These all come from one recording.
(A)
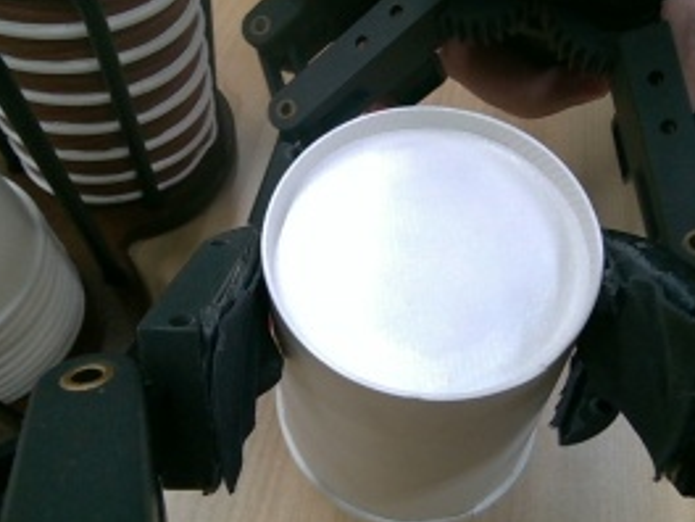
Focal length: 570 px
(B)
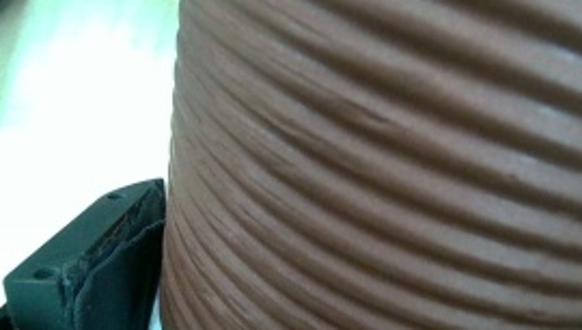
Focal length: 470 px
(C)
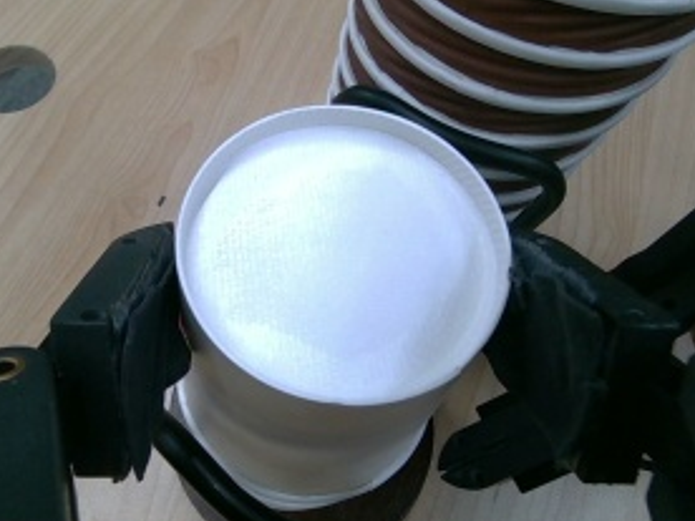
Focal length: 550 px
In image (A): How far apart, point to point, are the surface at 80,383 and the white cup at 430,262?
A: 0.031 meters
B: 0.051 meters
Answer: B: 0.051 meters
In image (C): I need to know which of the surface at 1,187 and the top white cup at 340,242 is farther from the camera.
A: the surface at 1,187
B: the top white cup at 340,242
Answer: A: the surface at 1,187
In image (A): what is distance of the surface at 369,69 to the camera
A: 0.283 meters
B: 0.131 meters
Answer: B: 0.131 meters
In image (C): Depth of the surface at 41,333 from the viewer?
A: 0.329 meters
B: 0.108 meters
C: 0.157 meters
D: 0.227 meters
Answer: D: 0.227 meters
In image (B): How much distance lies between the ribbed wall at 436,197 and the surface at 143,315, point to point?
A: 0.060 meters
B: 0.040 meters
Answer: A: 0.060 meters
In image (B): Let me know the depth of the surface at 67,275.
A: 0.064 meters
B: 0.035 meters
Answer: A: 0.064 meters
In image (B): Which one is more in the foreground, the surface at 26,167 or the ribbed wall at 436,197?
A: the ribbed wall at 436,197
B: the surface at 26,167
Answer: A: the ribbed wall at 436,197
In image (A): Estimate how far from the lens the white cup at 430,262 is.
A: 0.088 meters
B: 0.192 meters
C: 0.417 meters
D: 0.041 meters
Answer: A: 0.088 meters
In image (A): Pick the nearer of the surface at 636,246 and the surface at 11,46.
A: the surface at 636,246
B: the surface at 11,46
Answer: A: the surface at 636,246
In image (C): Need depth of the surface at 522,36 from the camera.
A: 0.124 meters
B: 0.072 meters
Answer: A: 0.124 meters
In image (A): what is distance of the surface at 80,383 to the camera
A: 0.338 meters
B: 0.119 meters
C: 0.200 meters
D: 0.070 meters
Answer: D: 0.070 meters
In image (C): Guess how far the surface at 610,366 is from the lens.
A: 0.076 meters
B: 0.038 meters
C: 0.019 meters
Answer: A: 0.076 meters
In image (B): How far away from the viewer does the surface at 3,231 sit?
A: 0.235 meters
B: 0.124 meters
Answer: B: 0.124 meters
